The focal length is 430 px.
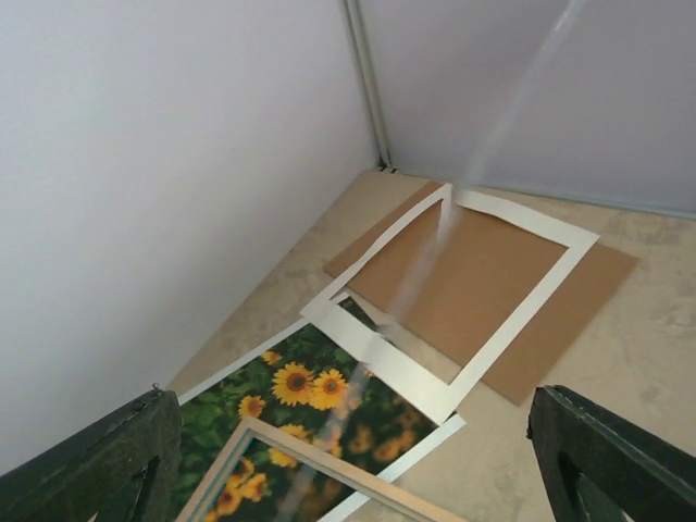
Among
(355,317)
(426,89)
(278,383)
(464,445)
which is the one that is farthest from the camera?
(426,89)

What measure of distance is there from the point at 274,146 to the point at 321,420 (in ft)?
1.512

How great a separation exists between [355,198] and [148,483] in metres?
0.853

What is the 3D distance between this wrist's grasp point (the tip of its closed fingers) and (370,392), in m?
0.513

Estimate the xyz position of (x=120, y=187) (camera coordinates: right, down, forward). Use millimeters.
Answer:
(-297, -97, 545)

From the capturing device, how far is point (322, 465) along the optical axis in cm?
52.4

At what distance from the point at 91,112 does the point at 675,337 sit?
77.0 centimetres

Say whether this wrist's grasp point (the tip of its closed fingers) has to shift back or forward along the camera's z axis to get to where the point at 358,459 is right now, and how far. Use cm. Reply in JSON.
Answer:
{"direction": "forward", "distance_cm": 43.2}

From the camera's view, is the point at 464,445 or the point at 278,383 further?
the point at 278,383

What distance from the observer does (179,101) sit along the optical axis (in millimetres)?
582

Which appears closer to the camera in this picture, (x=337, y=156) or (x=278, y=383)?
(x=278, y=383)

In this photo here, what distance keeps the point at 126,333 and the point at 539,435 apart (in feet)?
2.083

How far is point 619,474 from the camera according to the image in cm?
6.3

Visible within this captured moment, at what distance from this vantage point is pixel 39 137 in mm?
460

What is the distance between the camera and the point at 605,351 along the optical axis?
0.545 m

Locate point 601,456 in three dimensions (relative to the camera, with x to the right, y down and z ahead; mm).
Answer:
(40, 31, 67)

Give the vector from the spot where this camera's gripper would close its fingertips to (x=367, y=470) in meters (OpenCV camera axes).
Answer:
(0.020, 0.220, 0.420)

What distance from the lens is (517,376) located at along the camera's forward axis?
54.7 centimetres

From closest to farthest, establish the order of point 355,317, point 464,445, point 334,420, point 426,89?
point 464,445, point 334,420, point 355,317, point 426,89

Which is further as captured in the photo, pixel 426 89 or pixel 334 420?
pixel 426 89

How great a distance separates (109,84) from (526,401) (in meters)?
0.638

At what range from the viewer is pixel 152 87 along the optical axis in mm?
546

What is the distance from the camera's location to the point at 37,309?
0.502 meters

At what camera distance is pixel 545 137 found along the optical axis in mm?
774

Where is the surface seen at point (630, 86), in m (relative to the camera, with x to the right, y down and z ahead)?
(0.432, -0.271, 0.646)

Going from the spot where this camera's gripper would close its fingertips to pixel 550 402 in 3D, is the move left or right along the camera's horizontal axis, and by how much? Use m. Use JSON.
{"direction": "right", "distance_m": 0.038}

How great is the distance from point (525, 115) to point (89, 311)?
2.530 ft
